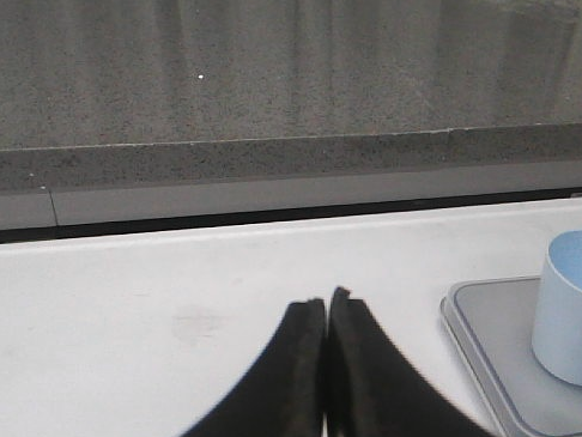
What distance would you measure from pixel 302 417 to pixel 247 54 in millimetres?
689

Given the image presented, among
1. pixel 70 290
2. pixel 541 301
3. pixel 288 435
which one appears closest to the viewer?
pixel 288 435

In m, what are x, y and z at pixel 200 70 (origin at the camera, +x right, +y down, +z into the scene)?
(-0.103, -0.169, 0.674)

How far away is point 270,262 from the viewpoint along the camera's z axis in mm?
542

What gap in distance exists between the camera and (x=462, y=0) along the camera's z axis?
3.274 feet

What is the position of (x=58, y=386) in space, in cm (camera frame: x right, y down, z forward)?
(-16.1, 11.6, 42.5)

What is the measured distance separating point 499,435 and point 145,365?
0.253 metres

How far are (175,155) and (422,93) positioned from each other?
0.280 meters

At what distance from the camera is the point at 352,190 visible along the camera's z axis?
599 millimetres

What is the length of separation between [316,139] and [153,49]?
0.297 m

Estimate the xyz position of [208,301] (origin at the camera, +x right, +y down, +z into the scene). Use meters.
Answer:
(-0.068, 0.069, 0.499)

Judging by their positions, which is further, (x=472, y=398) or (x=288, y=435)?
(x=472, y=398)

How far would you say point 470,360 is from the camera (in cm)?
42.0

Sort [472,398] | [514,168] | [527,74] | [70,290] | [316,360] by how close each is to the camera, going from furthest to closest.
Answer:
[527,74] → [514,168] → [70,290] → [472,398] → [316,360]

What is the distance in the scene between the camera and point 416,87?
64.9cm

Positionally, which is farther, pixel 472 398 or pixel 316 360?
pixel 472 398

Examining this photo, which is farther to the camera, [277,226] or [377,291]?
[277,226]

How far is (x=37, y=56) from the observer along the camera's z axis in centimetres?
68.9

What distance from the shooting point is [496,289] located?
461 millimetres

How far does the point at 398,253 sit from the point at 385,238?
0.024 metres

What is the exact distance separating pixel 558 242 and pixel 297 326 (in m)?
0.316

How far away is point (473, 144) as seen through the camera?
0.575 metres

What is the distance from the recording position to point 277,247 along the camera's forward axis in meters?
0.560
